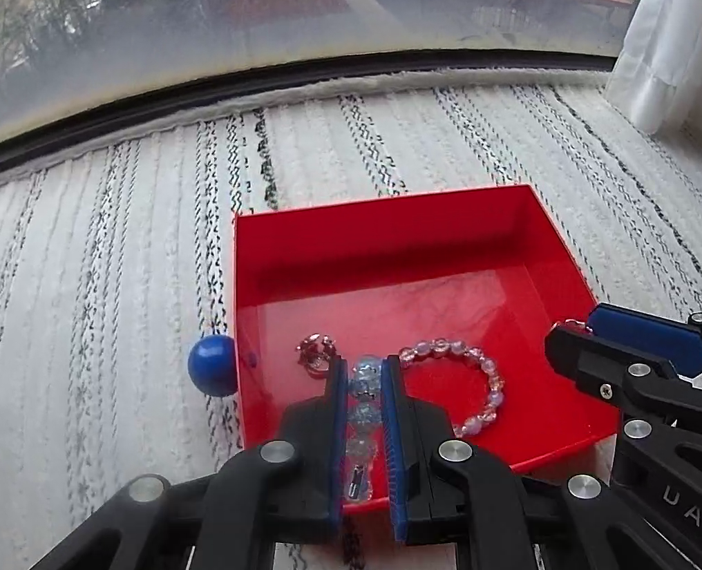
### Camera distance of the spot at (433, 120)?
The camera is 40.4 cm from the spot at (433, 120).

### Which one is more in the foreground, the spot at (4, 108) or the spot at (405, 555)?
Should be the spot at (405, 555).

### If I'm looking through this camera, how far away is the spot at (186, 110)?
Roughly 39.4 cm from the viewpoint.

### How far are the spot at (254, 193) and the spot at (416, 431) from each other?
29.4 cm

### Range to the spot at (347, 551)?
Depth: 19.7 cm.

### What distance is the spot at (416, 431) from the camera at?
It's 8.6 cm away.

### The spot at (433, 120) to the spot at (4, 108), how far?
Roughly 49.7 cm in a straight line.

